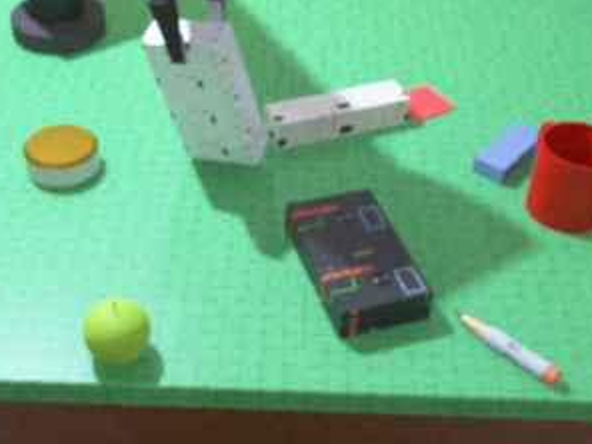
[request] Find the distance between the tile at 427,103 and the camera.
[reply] Close to 48.9 in.
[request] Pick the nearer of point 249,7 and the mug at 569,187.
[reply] That's the mug at 569,187.
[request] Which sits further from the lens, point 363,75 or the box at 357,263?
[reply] point 363,75
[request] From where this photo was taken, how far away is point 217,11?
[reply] Roughly 41.3 in.
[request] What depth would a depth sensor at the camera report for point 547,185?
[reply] That's 40.9 in.
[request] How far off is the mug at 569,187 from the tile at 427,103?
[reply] Approximately 10.9 in.
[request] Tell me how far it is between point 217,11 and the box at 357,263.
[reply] About 12.7 in.
